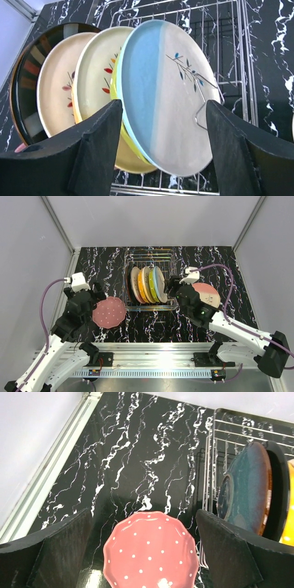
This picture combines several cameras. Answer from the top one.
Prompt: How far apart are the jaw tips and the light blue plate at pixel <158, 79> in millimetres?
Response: 141 mm

